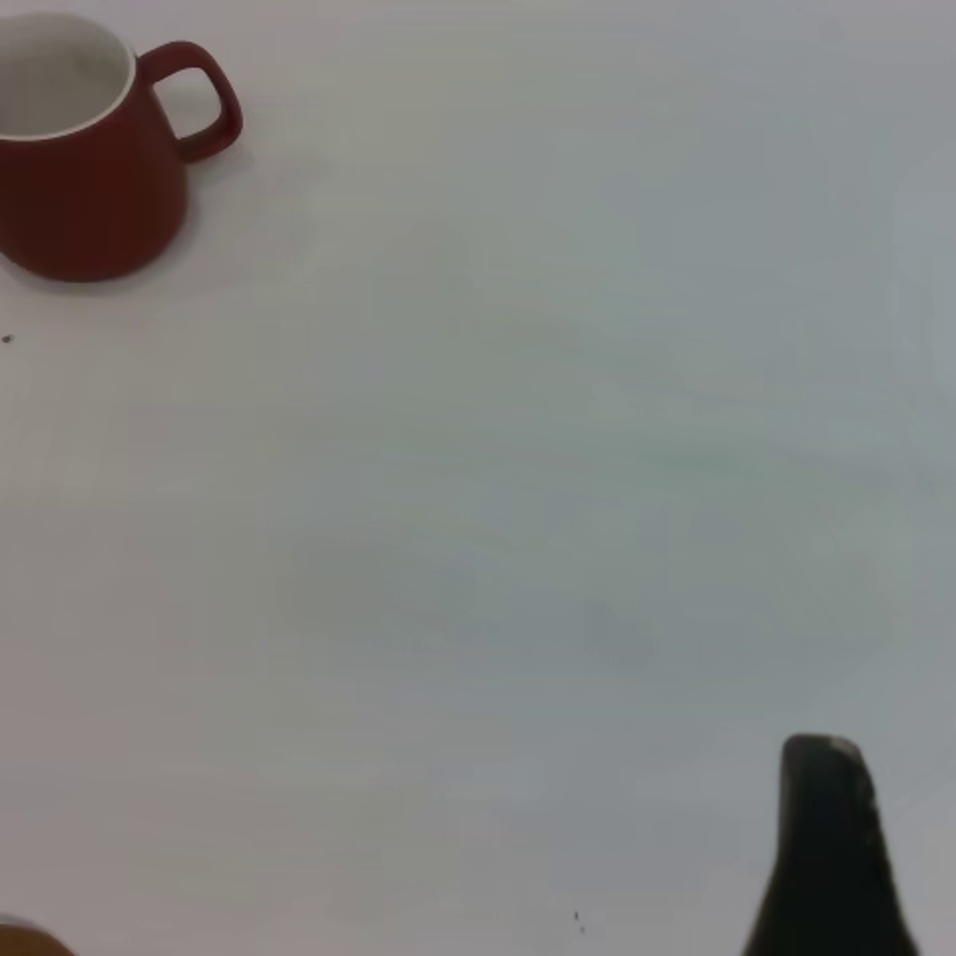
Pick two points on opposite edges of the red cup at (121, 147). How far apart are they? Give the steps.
Real size ≈ 10.2 cm
Edges: (121, 38), (121, 273)
Size in the image = 273 - 38 = 235 px
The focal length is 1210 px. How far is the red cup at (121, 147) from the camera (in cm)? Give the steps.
Distance from the camera = focal length * real size / size in the image = 1210 * 10.2 / 235 = 52.5 cm
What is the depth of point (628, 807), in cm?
46.3
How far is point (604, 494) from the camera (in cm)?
53.1
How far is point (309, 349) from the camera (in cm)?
55.5
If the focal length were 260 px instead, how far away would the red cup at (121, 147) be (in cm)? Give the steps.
Distance from the camera = focal length * real size / size in the image = 260 * 10.2 / 235 = 11.3 cm
